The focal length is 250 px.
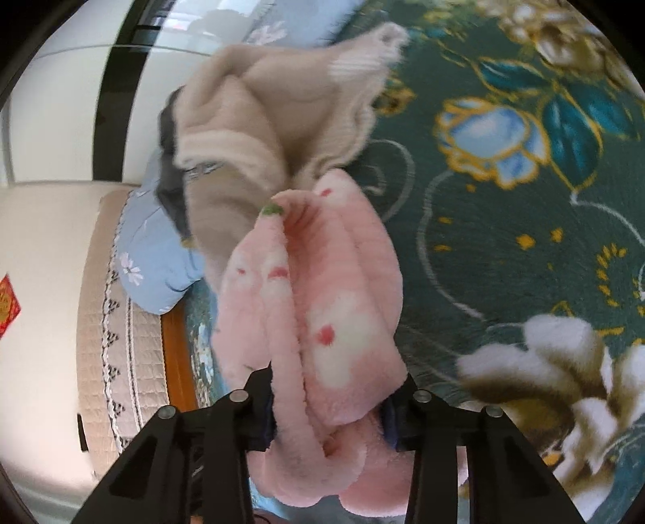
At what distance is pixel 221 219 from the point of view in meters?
0.277

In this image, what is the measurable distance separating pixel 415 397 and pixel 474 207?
0.115m

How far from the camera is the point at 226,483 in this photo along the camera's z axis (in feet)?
0.138

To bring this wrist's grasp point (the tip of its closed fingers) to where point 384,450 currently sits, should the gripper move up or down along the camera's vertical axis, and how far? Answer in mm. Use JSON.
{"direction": "down", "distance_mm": 29}

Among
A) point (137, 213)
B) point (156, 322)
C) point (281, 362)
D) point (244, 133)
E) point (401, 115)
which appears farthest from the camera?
point (156, 322)

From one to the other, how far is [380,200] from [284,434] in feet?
0.572

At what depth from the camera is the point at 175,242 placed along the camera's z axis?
26.28 inches

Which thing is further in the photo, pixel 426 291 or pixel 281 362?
pixel 426 291

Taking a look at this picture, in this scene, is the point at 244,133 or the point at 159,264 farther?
the point at 159,264

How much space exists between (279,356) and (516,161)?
162 mm

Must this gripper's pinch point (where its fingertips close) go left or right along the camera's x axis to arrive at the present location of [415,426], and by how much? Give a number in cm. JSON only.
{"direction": "right", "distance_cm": 2.8}

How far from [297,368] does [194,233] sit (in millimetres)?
287

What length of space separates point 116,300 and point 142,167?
1.042 m

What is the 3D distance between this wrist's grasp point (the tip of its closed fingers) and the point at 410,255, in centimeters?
8.7

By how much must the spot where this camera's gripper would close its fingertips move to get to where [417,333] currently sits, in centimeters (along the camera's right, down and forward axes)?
(6.0, -0.1, 2.9)

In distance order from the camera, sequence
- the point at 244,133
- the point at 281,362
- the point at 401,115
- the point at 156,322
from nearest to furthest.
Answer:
the point at 281,362 → the point at 401,115 → the point at 244,133 → the point at 156,322

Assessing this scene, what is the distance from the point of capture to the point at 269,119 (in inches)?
8.92

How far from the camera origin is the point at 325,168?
0.650 feet

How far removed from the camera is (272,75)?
207mm

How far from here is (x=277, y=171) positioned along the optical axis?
206mm

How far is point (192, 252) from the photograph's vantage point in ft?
2.135

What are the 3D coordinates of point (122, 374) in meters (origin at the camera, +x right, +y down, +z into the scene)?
(-0.848, 0.387, 0.715)

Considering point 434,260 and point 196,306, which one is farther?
point 196,306

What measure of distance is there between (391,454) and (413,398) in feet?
0.091

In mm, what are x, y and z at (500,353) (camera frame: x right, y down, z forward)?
(98, 40, 111)

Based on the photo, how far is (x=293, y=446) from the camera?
7.1 centimetres

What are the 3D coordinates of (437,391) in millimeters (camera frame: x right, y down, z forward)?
(73, 73, 140)
